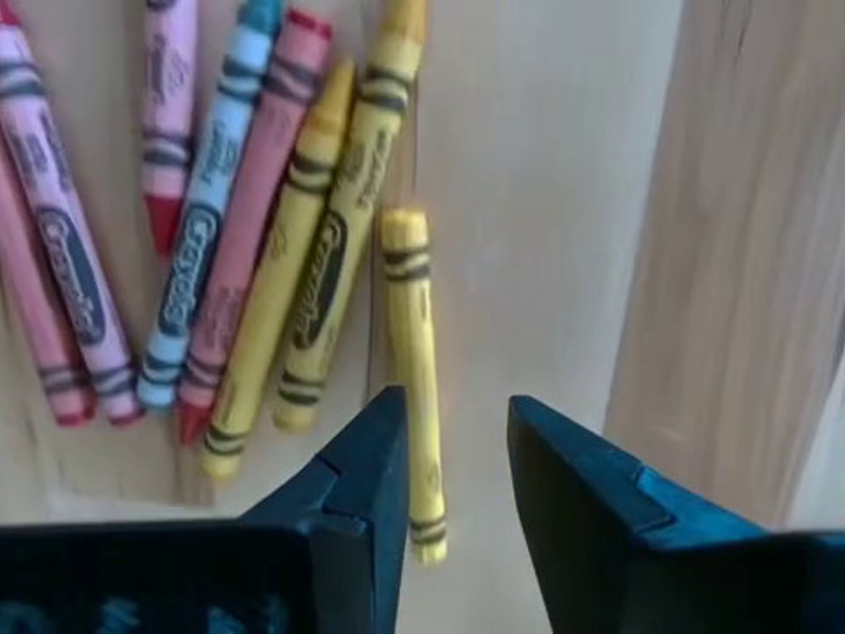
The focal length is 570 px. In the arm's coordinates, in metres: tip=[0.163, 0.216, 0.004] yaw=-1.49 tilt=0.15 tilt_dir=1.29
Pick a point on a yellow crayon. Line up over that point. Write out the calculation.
Yellow crayon: pixel (395, 55)
Spot straight below the gripper: (476, 377)
Offset right in the image ≈ -0.016 m
Offset up in the image ≈ 0.063 m
Image right, in the arm's axes = (cos(yaw), sin(yaw)) = (cos(-1.49), sin(-1.49)) = (0.081, -0.997)
Image up, in the arm's axes = (-sin(yaw), cos(yaw)) = (0.997, 0.081)
Move = offset right × image right + offset up × image up = -0.016 × (0.081, -0.997) + 0.063 × (0.997, 0.081) = (0.062, 0.021) m
Target = tip + move = (0.163, 0.216) + (0.062, 0.021) = (0.225, 0.237) m
Distance to move = √(0.062² + 0.021²) = 0.065 m
Lined up before moving (within 0.02 m)? 0.065 ≥ 0.02, so no
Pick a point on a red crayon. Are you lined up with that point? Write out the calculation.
Red crayon: pixel (293, 80)
Spot straight below the gripper: (476, 377)
Offset right in the image ≈ -0.034 m
Offset up in the image ≈ 0.060 m
Image right, in the arm's axes = (cos(yaw), sin(yaw)) = (cos(-1.49), sin(-1.49)) = (0.081, -0.997)
Image up, in the arm's axes = (-sin(yaw), cos(yaw)) = (0.997, 0.081)
Move = offset right × image right + offset up × image up = -0.034 × (0.081, -0.997) + 0.060 × (0.997, 0.081) = (0.057, 0.039) m
Target = tip + move = (0.163, 0.216) + (0.057, 0.039) = (0.220, 0.255) m
Distance to move = √(0.057² + 0.039²) = 0.069 m
Lined up (within 0.02 m)? 0.069 ≥ 0.02, so no
